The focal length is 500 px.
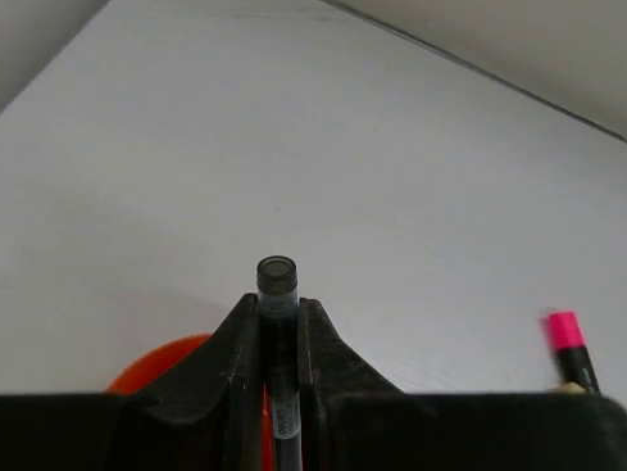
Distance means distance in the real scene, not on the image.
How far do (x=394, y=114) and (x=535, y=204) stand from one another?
17.5 centimetres

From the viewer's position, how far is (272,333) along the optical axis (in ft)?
0.39

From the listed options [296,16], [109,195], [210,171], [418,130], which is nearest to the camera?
[109,195]

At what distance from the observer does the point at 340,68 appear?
552 mm

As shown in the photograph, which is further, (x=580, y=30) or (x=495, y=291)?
(x=580, y=30)

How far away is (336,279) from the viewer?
1.392 feet

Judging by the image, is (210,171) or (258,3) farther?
(258,3)

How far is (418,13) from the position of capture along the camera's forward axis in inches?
23.84

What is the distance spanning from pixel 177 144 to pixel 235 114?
0.219ft

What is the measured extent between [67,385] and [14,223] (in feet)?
0.44

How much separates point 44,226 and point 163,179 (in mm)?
101

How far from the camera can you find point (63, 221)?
1.266ft

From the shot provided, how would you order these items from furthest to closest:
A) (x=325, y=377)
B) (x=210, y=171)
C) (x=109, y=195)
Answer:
1. (x=210, y=171)
2. (x=109, y=195)
3. (x=325, y=377)

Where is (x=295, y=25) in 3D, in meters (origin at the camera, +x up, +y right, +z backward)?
(0.235, -0.020, -0.568)

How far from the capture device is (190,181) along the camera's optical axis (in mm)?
433

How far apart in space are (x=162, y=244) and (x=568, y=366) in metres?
0.36

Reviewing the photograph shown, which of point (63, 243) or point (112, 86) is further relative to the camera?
point (112, 86)

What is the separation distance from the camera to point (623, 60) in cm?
57.1

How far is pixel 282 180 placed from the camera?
0.46 m

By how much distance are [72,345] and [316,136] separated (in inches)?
11.29

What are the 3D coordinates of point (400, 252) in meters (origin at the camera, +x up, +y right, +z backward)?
(-0.015, 0.078, -0.454)

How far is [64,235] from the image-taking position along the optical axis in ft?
1.25

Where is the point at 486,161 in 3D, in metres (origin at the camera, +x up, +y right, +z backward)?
(0.079, 0.185, -0.540)
